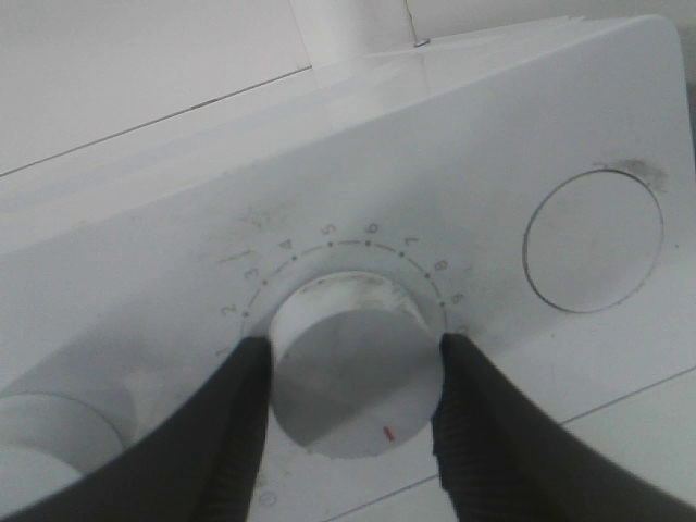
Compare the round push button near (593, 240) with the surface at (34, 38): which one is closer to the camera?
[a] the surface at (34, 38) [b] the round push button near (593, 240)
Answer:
[b]
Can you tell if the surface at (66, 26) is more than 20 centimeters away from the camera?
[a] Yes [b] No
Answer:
[a]
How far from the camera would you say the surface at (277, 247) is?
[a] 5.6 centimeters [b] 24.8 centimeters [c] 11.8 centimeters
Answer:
[c]
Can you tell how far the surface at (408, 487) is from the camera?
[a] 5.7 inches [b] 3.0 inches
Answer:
[a]
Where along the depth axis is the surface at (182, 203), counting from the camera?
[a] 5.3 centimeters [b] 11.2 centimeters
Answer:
[b]
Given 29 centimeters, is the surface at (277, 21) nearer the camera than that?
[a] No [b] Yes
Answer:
[a]
